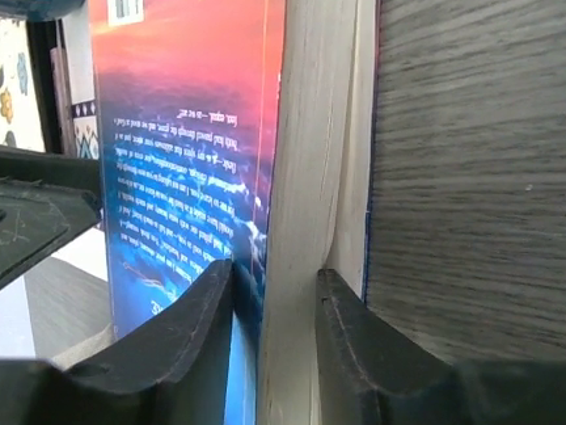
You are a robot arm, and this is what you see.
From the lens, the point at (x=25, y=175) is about 0.241 m away.
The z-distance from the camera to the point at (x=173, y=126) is 0.169 m.
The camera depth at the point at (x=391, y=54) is 0.133 m.
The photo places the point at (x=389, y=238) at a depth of 0.143 m.
